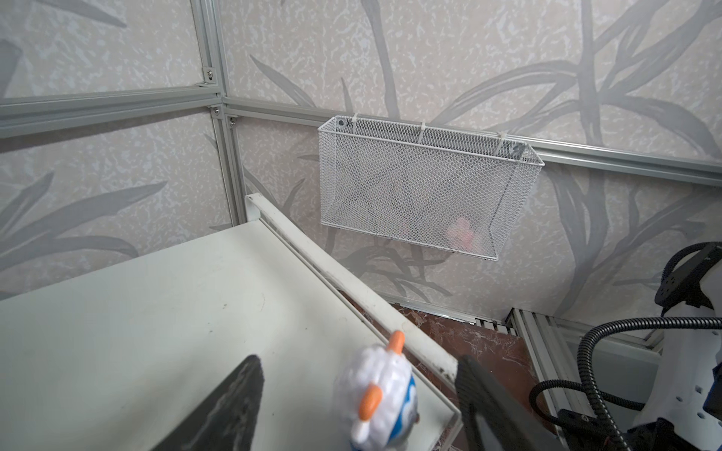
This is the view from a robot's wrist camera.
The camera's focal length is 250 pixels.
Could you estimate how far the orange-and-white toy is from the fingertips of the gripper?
20 millimetres
